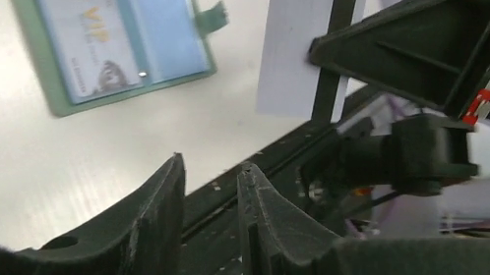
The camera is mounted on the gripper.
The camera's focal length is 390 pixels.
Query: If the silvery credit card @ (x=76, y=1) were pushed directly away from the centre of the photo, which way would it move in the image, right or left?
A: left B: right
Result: A: left
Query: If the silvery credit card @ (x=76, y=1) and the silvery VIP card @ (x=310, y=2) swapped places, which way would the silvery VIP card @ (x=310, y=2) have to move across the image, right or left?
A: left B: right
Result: A: left
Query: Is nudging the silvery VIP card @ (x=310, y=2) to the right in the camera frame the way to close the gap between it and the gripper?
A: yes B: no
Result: B: no
